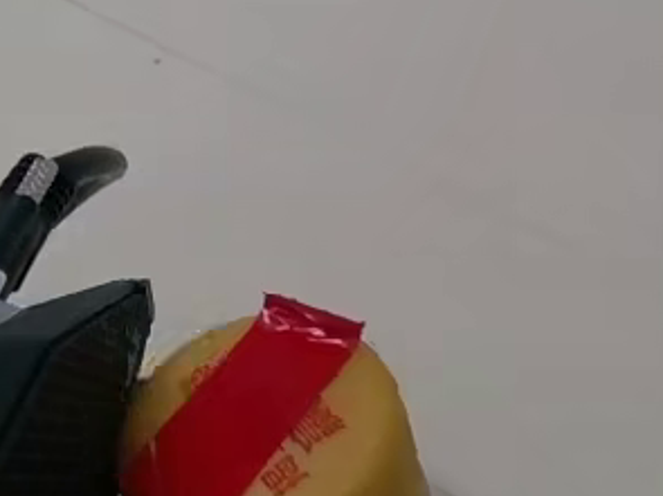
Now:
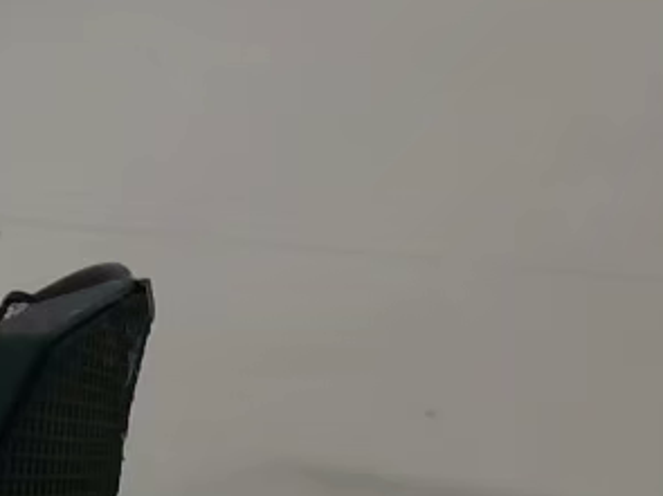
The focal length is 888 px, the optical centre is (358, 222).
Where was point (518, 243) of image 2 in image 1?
[643, 259]
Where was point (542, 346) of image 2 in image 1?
[623, 374]
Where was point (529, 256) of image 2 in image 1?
[649, 277]
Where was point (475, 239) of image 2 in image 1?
[602, 237]
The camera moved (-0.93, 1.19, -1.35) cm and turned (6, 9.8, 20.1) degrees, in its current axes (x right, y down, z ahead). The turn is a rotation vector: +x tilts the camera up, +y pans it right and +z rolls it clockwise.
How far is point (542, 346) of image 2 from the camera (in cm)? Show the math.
Same point in image 1: (623, 374)
Lens distortion: small
With the camera's turn undone = (623, 374) rotated by (-6, -9.8, -20.1) degrees = (521, 389)
Shift in y = 389 - 346 = 43 px
Pixels from centre = 389 - 222 = 167 px
Depth = (focal length · move down - pixels from centre · move ahead) / shift = (888 · 1.19 - 167 · (-1.35)) / 43 = (1056.72 - (-225.45)) / 43 = 1282.17 / 43 = 29.8 cm
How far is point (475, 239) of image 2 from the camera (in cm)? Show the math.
Same point in image 1: (602, 237)
Lens distortion: small
With the camera's turn undone = (602, 237) rotated by (-6, -9.8, -20.1) degrees = (454, 270)
Shift in y = 270 - 239 = 31 px
Pixels from centre = 270 - 222 = 48 px
Depth = (focal length · move down - pixels from centre · move ahead) / shift = (888 · 1.19 - 48 · (-1.35)) / 31 = (1056.72 - (-64.8)) / 31 = 1121.52 / 31 = 36.2 cm
